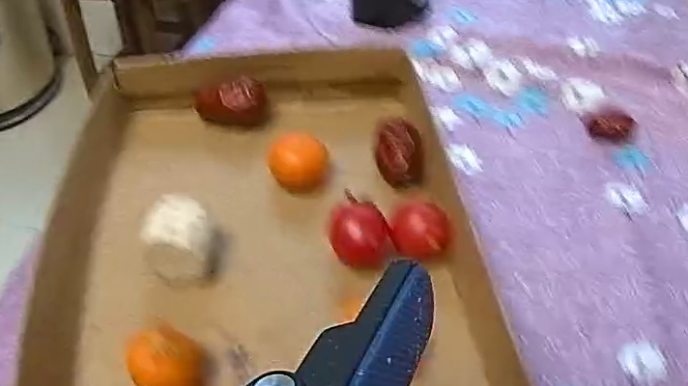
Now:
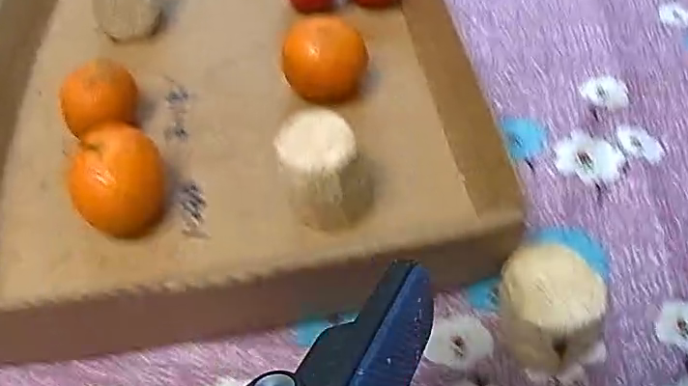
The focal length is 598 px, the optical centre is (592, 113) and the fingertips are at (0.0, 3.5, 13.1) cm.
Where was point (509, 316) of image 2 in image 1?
out of view
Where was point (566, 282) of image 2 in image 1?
out of view
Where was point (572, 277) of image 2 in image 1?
out of view
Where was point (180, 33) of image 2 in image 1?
[232, 281]
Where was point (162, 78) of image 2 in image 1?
[220, 334]
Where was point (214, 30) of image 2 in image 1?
[265, 281]
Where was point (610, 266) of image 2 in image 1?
out of view
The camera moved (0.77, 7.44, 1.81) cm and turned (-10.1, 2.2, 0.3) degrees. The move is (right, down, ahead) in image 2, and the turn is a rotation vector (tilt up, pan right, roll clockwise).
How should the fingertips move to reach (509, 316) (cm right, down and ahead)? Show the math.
In image 1: out of view, so can't triangulate
Estimated depth ≈ 16.1 cm
Right of the camera ≈ -2.3 cm
Down from the camera ≈ 5.7 cm
From the fingertips = (right, down, depth) - fingertips = (-2.3, 5.7, 16.1) - (0.0, 3.5, 13.1) = (-2.3, 2.2, 3.0) cm
Between the fingers? no
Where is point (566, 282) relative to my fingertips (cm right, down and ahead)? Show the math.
In image 1: out of view, so can't triangulate
Estimated depth ≈ 16.5 cm
Right of the camera = (x - centre x) * depth / focal length = (566 - 592) * 16.5 / 598 = -0.7 cm
Down from the camera = (y - centre y) * depth / focal length = (282 - 113) * 16.5 / 598 = 4.7 cm
From the fingertips = (right, down, depth) - fingertips = (-0.7, 4.7, 16.5) - (0.0, 3.5, 13.1) = (-0.7, 1.2, 3.4) cm
Between the fingers? no
